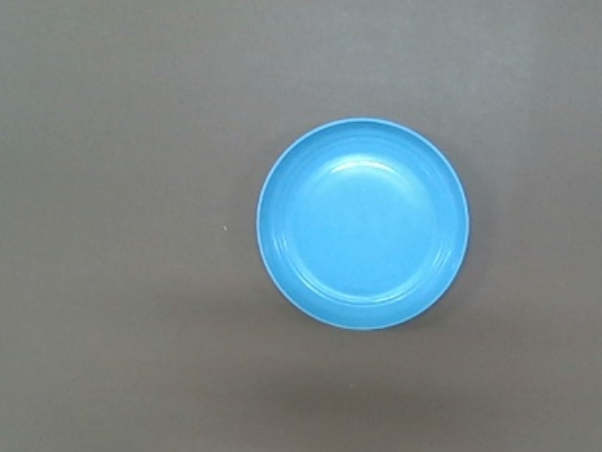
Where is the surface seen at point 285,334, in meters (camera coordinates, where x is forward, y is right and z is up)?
(0.617, -0.015, -0.110)

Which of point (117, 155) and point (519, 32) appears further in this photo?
point (117, 155)

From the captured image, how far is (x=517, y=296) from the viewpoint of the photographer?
58.2 cm

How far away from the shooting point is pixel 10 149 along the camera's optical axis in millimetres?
633

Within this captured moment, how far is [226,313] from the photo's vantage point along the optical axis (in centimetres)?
62.2

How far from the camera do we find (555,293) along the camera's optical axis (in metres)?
0.58

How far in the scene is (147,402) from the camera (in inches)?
25.33

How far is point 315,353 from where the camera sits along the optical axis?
24.18 inches

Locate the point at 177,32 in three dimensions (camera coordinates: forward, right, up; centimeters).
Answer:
(60.0, -11.2, 17.7)

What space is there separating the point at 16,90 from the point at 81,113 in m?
0.07

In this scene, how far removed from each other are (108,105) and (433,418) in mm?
445

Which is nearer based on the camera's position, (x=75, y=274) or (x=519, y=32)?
(x=519, y=32)

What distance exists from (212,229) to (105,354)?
17.7 centimetres

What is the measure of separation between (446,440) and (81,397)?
38.7cm

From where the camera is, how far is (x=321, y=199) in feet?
1.93

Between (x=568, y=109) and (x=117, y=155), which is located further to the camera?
(x=117, y=155)

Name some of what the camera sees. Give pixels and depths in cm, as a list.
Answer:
- blue plate (364, 223): 58.7 cm

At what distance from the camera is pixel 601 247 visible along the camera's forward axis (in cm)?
56.7
